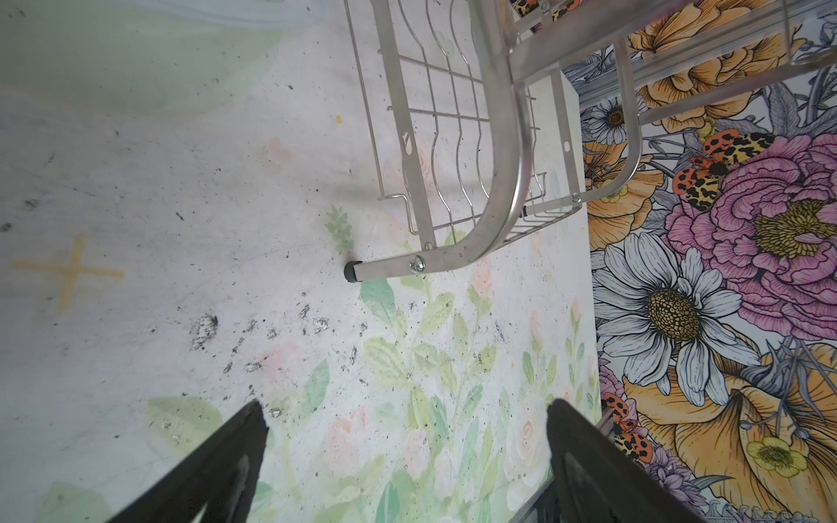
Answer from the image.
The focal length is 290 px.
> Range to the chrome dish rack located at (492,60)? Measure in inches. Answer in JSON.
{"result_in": 4.4}
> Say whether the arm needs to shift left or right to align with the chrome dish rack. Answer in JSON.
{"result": "right"}
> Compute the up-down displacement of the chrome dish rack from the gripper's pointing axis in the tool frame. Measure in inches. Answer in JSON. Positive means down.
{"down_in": -3.9}
